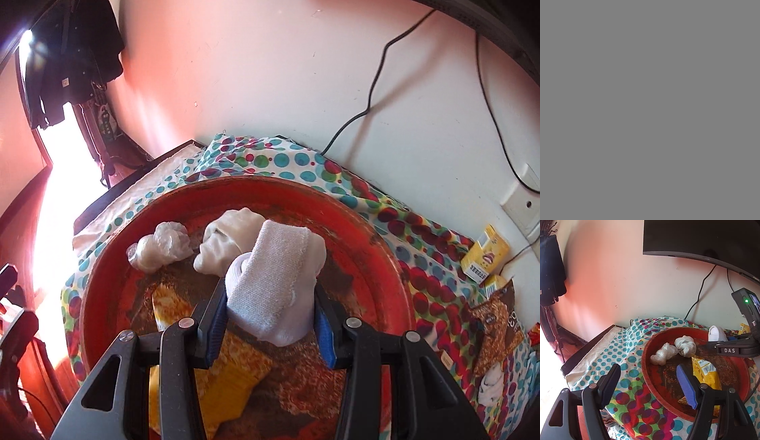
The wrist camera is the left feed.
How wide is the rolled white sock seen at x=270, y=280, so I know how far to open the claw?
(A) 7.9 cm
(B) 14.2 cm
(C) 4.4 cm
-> C
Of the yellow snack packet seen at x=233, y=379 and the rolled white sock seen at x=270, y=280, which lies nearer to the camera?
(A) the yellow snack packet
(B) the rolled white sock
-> B
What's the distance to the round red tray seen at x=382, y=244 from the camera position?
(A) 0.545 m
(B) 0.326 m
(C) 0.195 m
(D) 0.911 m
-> C
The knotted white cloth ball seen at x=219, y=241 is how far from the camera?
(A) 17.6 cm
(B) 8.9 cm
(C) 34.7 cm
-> A
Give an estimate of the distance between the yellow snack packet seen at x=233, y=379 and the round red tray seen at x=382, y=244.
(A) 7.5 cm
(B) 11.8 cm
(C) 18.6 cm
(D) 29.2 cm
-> C
